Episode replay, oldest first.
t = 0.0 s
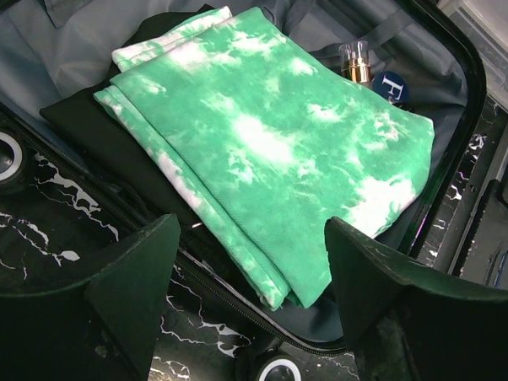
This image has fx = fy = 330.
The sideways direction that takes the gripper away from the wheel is left.
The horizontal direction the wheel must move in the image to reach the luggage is left.
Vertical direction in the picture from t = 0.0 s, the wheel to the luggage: up.
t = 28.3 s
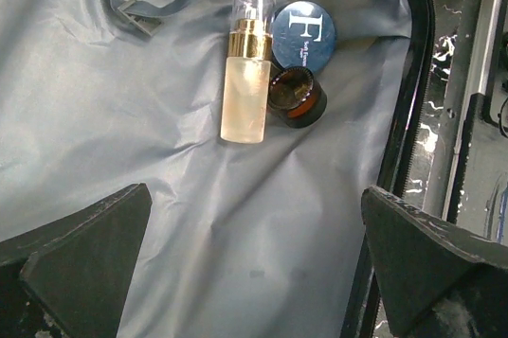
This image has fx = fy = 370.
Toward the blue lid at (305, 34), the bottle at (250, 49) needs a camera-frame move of 2 inches to the right, 1 inch up and 1 inch forward.
